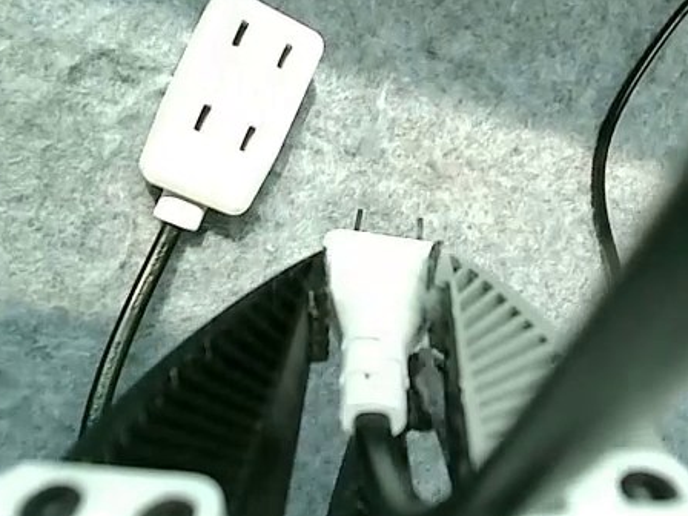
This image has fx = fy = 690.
- width (the white rectangular outlet block): 0.034 m
- deeper object, the white two-prong plug vs the grey carpeted tabletop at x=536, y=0: the grey carpeted tabletop
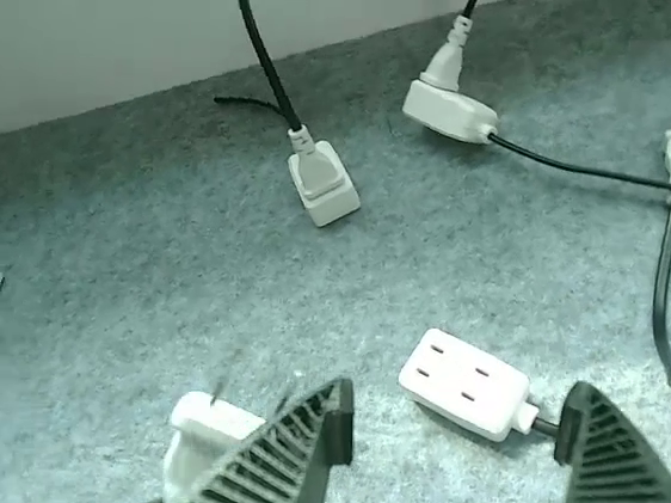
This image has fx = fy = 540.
- width (the white outlet socket): 0.031 m
